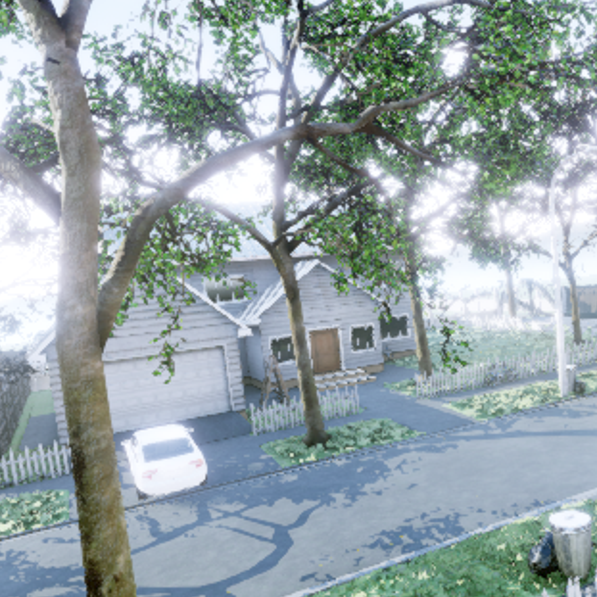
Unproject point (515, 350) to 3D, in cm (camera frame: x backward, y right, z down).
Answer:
(-3239, 1210, 294)

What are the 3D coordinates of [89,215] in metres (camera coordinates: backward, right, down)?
(-7.53, -2.24, -0.88)

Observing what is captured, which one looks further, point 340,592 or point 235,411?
point 235,411

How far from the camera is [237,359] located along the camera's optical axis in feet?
76.4

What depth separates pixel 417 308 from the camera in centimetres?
2576

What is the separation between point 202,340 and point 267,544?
11.2 meters

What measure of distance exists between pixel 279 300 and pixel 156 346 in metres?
7.86

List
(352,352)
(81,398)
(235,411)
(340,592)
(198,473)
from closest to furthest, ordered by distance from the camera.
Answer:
(81,398) → (340,592) → (198,473) → (235,411) → (352,352)

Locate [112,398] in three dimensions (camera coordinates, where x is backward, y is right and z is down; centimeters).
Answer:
(-2213, -602, 348)

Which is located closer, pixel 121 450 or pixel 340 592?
pixel 340 592

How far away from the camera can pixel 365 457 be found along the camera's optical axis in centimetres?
1752

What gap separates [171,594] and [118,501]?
14.7 ft

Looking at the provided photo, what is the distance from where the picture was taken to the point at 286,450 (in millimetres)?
19253

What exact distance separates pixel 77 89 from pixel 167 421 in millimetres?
16553

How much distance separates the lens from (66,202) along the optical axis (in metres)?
7.51

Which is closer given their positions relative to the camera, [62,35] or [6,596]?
[62,35]

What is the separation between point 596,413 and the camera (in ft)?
60.8

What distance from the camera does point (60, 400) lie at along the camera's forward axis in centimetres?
2153

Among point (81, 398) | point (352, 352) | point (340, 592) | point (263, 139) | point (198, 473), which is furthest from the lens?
point (352, 352)

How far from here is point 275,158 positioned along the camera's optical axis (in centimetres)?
1846

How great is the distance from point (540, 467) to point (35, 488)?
14.1 metres

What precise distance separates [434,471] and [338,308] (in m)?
15.2

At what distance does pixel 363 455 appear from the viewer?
17746 mm
